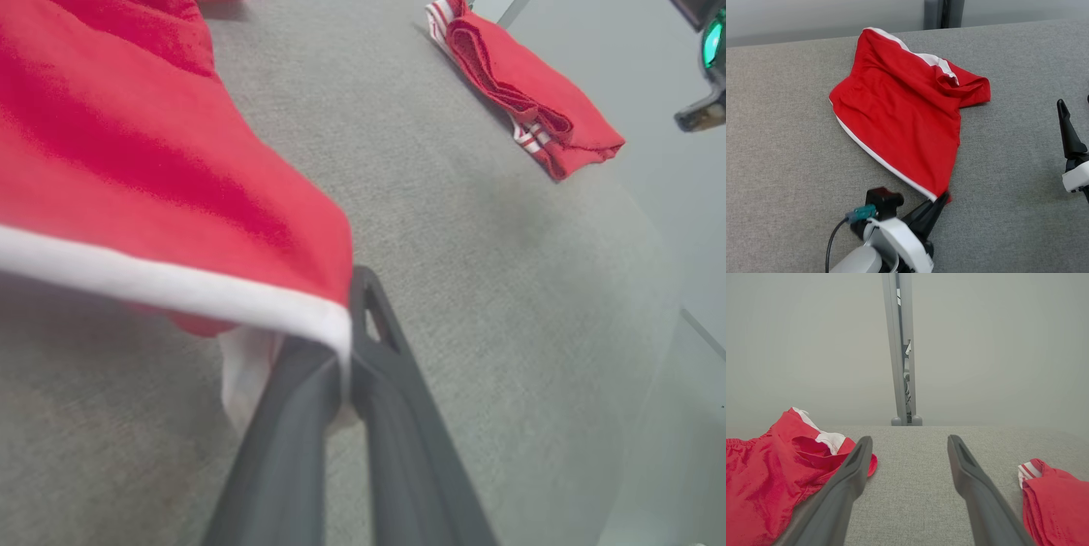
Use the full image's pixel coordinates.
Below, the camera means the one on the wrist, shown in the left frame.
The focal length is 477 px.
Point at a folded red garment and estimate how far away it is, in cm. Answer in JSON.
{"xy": [532, 102], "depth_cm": 34.0}
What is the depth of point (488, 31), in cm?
37.4
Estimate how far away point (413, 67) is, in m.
0.35
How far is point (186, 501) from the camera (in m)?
0.12
